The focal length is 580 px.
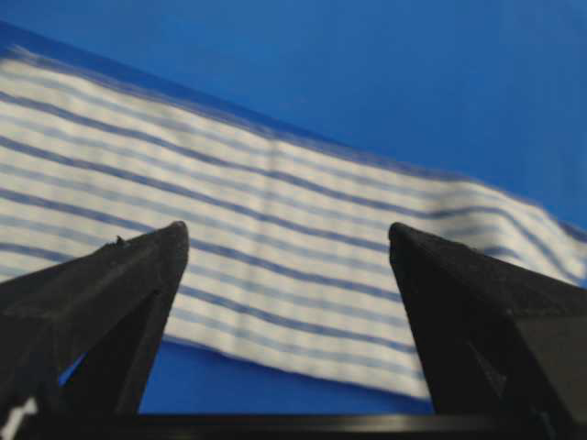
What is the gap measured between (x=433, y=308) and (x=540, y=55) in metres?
0.376

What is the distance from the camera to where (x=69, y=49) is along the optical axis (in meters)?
0.353

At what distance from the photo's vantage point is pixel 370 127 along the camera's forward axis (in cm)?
37.5

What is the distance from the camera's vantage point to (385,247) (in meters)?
0.326

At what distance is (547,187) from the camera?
0.384 m

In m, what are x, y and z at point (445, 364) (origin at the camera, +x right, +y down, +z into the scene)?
(0.036, 0.033, 0.128)

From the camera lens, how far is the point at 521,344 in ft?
0.286

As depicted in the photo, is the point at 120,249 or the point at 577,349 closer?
the point at 577,349

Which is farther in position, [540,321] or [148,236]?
[148,236]

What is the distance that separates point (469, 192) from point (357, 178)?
0.067 m

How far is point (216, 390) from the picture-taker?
0.924 feet

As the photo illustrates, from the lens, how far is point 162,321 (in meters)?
0.145

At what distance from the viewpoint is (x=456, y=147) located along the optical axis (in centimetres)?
38.3

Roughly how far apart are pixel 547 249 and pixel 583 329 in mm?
295

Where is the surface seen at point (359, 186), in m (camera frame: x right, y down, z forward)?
(0.045, -0.018, 0.339)

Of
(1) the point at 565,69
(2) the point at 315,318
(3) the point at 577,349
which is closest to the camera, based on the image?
(3) the point at 577,349

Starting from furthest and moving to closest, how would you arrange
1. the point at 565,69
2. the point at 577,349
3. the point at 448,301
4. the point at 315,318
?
the point at 565,69 > the point at 315,318 > the point at 448,301 > the point at 577,349

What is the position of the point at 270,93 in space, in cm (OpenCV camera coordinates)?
(-0.9, -7.9, 37.0)

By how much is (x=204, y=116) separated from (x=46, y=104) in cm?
9.1

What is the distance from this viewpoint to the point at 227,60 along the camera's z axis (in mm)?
376

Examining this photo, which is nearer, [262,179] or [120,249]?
[120,249]

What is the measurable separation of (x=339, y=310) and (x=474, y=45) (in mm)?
247

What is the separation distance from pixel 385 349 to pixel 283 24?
23.3 cm
